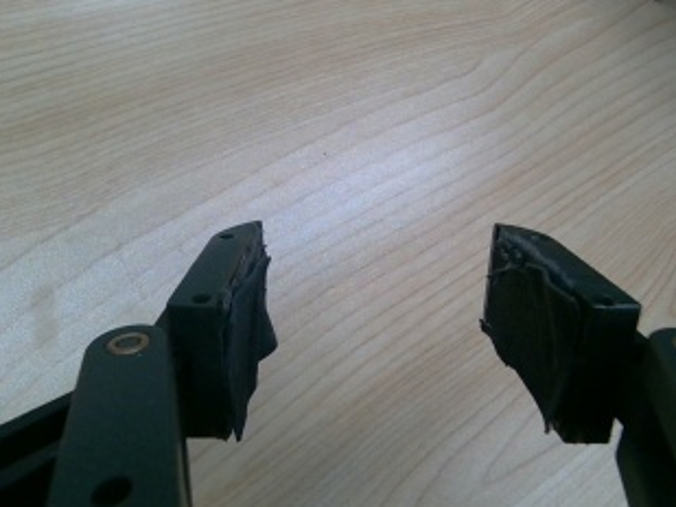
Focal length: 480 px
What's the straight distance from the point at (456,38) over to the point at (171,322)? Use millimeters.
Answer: ~181 millimeters
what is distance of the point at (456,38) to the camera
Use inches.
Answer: ~8.0 inches
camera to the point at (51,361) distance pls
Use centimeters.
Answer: ~12.3 centimeters
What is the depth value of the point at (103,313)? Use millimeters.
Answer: ~130 millimeters
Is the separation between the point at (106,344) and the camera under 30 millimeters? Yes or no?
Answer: No
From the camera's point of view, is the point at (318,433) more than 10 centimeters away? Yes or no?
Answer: Yes
